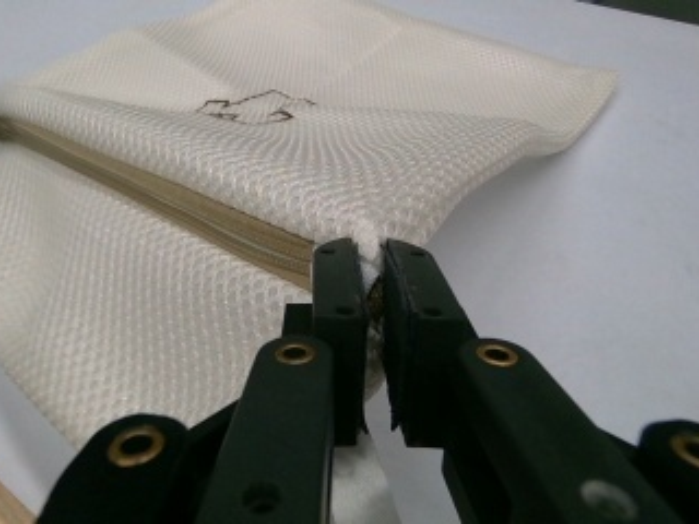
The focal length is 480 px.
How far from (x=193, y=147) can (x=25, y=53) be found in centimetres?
27.0

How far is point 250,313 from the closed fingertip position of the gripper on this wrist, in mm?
33

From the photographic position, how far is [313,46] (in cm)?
33.4

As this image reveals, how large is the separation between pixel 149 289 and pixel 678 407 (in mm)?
186

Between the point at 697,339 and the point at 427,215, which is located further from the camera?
the point at 697,339

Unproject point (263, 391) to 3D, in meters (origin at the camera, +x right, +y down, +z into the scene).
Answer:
(-0.012, 0.018, 0.064)

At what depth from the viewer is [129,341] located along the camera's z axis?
0.14 meters

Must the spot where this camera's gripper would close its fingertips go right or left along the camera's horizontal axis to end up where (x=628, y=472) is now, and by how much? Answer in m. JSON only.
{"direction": "right", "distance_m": 0.025}

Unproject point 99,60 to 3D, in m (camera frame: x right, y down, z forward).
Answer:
(-0.169, -0.136, 0.310)

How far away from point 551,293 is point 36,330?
7.69 inches

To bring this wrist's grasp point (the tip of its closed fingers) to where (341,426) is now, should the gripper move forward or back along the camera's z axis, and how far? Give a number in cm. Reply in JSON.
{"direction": "back", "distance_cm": 3.3}

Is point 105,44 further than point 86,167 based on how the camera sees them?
Yes

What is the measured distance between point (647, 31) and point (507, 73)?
130 millimetres

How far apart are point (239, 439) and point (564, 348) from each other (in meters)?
0.16

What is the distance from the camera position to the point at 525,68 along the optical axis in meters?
0.32

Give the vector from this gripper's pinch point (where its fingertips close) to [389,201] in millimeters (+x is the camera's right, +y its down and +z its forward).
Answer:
(7, -22, 14)

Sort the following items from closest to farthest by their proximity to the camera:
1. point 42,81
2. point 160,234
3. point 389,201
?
1. point 389,201
2. point 160,234
3. point 42,81

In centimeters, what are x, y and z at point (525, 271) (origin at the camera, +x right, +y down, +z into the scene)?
(7.5, 0.4, 20.6)

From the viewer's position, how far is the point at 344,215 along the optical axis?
0.396 feet

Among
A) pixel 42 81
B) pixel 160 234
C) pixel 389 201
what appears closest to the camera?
pixel 389 201

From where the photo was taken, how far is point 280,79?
305 millimetres

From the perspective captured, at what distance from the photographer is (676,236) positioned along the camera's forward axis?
0.22 meters

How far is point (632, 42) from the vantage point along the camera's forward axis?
34.4 cm

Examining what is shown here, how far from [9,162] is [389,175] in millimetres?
181

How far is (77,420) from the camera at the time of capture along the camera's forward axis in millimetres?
120

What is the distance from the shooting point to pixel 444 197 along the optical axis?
0.14 metres

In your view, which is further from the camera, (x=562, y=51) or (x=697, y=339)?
(x=562, y=51)
